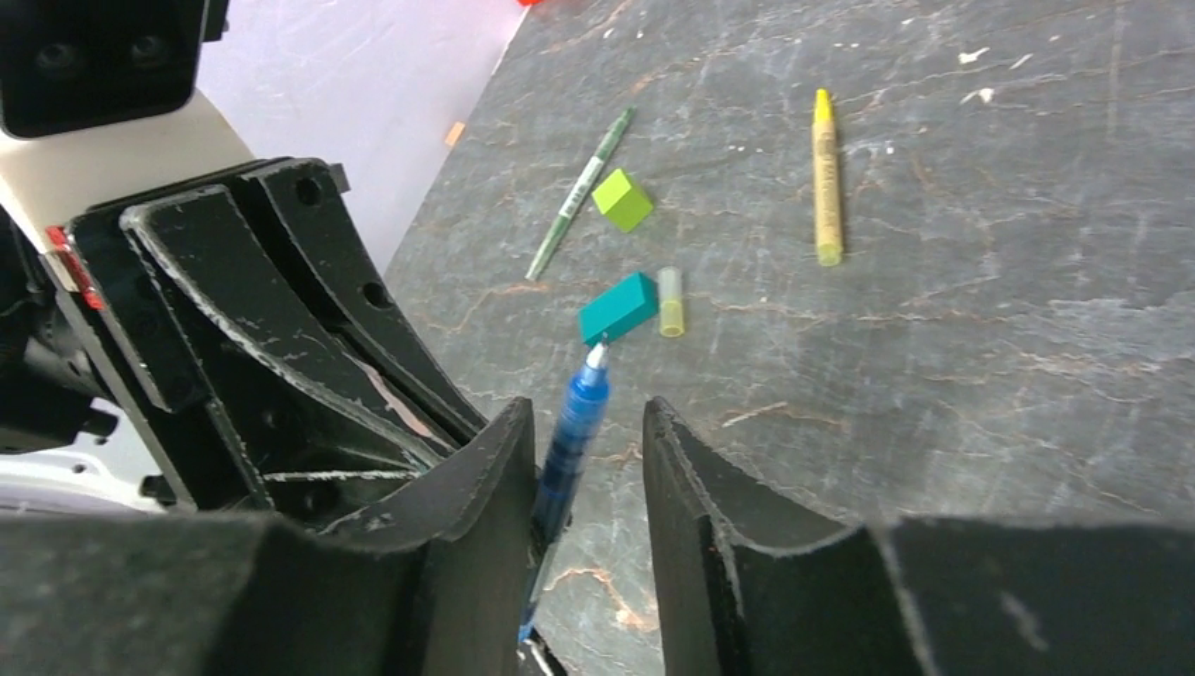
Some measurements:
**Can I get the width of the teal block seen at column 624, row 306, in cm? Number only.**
2.8

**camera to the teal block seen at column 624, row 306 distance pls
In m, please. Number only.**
0.353

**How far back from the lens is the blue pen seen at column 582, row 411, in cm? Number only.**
12.6

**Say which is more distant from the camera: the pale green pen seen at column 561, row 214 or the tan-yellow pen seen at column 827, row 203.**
pale green pen

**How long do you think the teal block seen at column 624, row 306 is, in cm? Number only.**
5.4

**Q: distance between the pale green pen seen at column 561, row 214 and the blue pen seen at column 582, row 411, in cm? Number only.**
33.5

